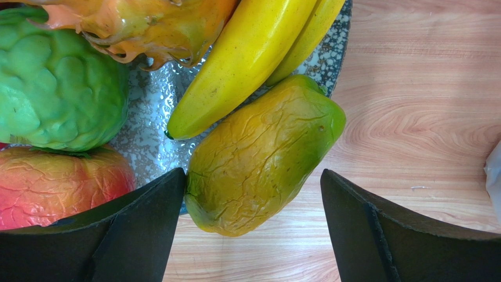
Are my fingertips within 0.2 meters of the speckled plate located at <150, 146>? Yes
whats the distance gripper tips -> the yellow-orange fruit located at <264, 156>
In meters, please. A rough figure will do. It measures 0.03 meters.
